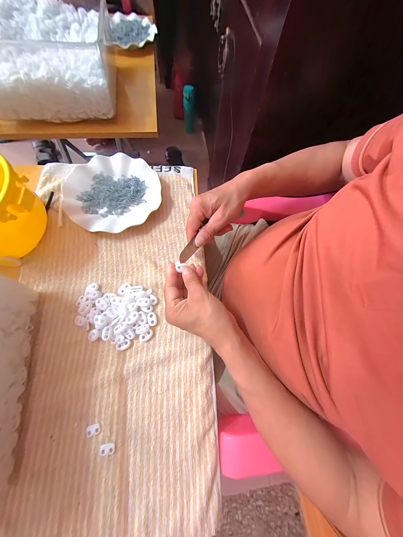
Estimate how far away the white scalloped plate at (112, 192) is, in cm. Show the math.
Edge pixels: (61, 192), (161, 192)
True span ≈ 20.2 cm
Apparent span = 161 - 61 = 100 px
Focal length ≈ 180 px
Distance from the camera = focal length · true span / apparent span = 180 · 20.2 / 100 = 36.4 cm
